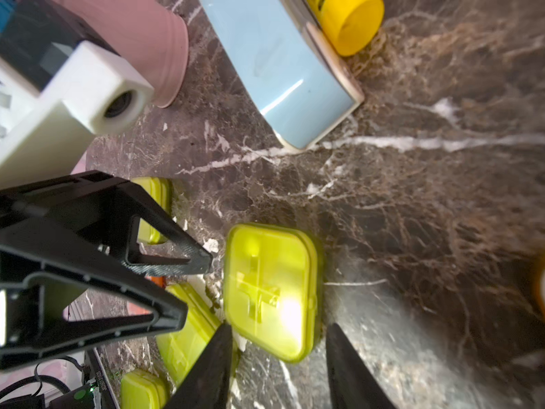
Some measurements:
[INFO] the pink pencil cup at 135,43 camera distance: 20.1 cm
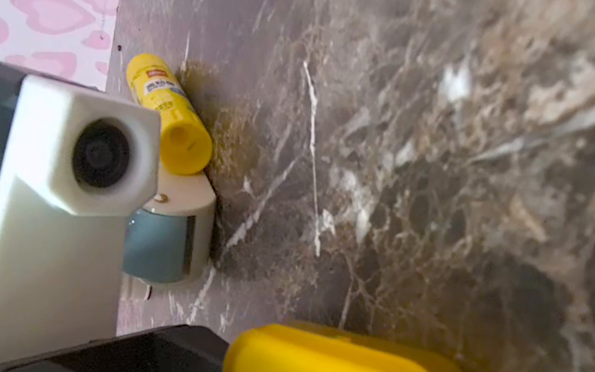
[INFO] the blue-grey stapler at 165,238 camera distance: 23.4 cm
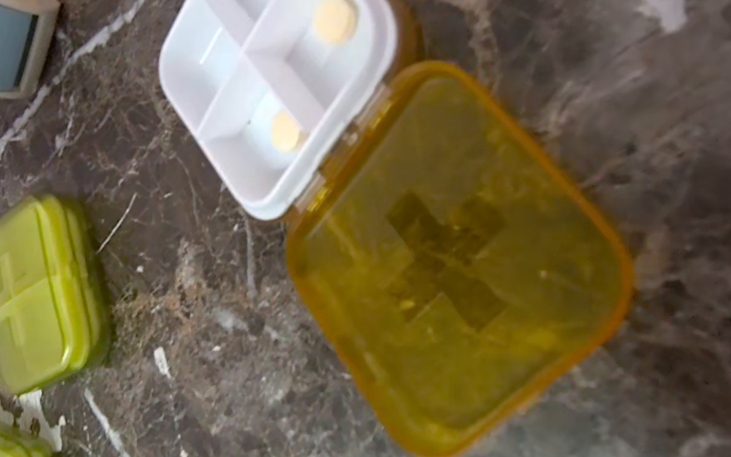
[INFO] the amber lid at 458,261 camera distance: 13.8 cm
